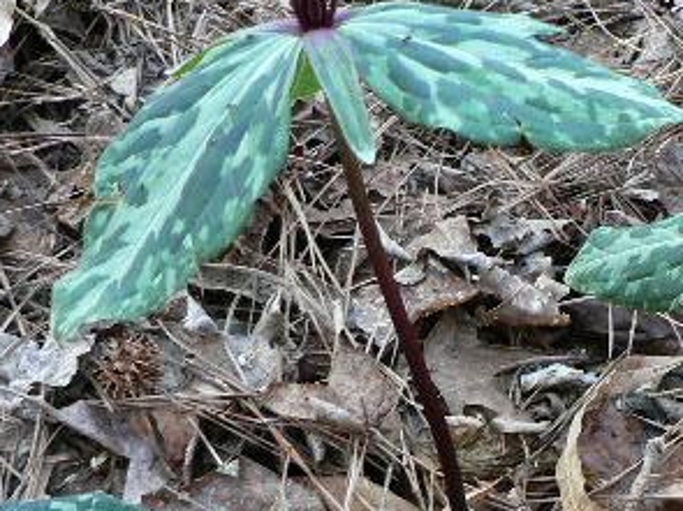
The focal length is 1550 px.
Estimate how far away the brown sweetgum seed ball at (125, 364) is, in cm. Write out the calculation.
Edge pixels: (125, 328), (125, 400)
Actual size: about 2.9 cm
Size in the image = 400 - 328 = 72 px
Depth = focal length * actual size / size in the image = 1550 * 2.9 / 72 = 62.4 cm
